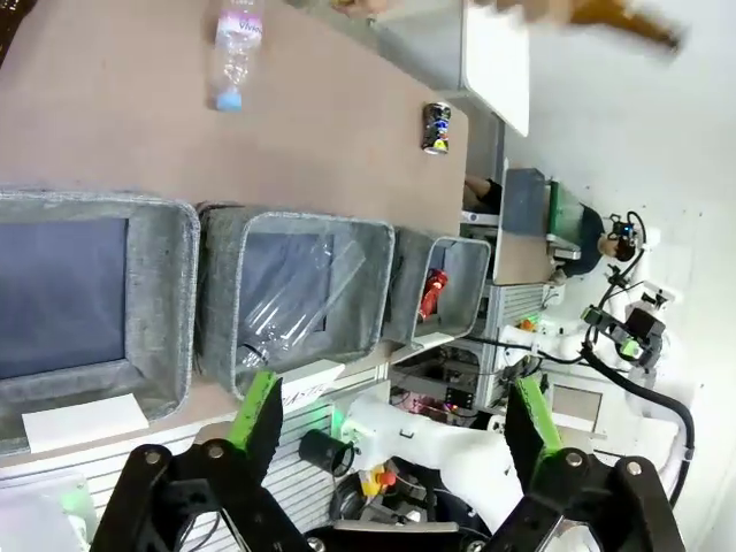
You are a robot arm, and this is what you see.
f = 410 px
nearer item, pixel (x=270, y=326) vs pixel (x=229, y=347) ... Pixel (x=229, y=347)
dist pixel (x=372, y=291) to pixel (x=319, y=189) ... 167 mm
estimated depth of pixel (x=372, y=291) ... 603 mm
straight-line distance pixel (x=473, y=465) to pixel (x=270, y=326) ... 500 mm
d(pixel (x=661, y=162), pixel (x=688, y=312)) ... 970 mm
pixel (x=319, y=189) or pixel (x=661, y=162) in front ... Pixel (x=319, y=189)
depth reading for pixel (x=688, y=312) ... 2137 mm
